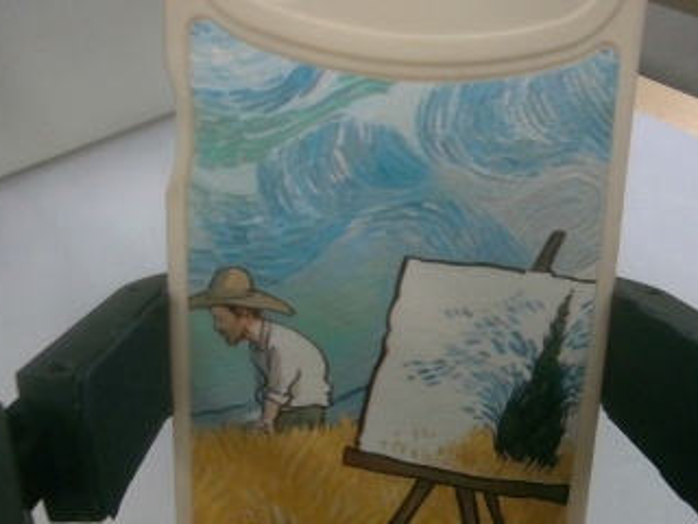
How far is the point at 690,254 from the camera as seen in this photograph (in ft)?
0.80

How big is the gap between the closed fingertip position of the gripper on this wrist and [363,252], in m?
0.04

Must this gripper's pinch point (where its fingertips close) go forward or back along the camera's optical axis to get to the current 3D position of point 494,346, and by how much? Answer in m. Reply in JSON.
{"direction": "back", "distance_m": 0.039}

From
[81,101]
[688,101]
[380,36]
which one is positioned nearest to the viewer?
[380,36]

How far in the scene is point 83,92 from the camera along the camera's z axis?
25.7 centimetres

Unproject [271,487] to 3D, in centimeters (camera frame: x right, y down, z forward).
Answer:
(-1.2, 3.6, 7.5)

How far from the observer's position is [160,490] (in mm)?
165

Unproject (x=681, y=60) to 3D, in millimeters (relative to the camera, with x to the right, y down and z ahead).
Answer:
(1271, -773, 1820)

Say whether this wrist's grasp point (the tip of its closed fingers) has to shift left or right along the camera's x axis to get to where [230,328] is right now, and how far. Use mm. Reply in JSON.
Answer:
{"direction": "left", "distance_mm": 25}

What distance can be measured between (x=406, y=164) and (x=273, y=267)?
0.03 metres

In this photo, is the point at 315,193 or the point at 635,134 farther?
the point at 635,134

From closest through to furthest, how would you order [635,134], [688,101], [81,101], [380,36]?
[380,36] < [81,101] < [635,134] < [688,101]

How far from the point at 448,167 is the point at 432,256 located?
0.01 m

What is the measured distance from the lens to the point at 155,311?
7.0cm

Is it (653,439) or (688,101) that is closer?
(653,439)

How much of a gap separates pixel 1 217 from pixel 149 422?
0.786ft

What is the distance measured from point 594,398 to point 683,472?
0.052 ft

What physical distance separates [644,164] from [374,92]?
0.29m

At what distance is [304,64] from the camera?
0.219 ft

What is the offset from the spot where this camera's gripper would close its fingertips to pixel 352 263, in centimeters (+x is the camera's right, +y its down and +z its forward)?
(-0.7, -0.6, -4.2)

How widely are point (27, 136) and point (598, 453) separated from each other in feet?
1.02

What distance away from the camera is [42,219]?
0.25 metres

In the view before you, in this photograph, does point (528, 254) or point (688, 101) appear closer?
point (528, 254)

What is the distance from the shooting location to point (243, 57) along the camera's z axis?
0.07 metres

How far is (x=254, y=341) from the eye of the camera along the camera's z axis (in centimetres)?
7.2

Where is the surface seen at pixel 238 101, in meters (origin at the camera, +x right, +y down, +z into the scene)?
(-0.016, -0.023, 0.067)

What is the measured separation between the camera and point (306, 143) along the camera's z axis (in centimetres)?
6.8
